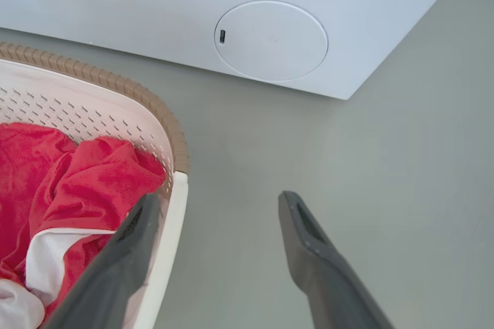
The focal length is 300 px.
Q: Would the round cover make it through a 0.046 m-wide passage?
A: No
